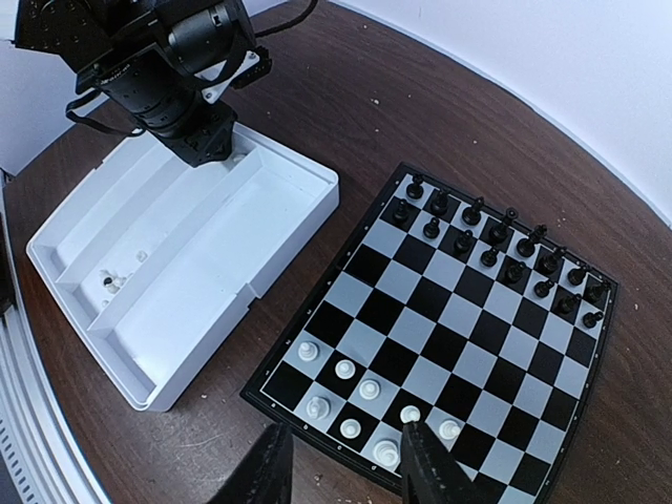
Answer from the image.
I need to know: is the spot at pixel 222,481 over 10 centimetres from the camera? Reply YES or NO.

YES

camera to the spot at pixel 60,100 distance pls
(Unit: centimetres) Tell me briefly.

From the viewpoint of this photo, the spot at pixel 60,100 is 44.0 centimetres away.

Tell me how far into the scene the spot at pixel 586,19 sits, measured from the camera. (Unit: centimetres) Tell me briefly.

The estimated depth of the spot at pixel 586,19 from the camera is 31.0 centimetres.

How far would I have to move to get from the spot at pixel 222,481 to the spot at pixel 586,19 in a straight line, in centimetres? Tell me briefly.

Going straight from the spot at pixel 222,481 to the spot at pixel 586,19 covers 64.4 centimetres.

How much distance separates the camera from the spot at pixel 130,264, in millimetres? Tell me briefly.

The distance from the camera to the spot at pixel 130,264 is 341 millimetres.

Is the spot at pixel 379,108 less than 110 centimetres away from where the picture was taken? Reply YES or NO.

YES

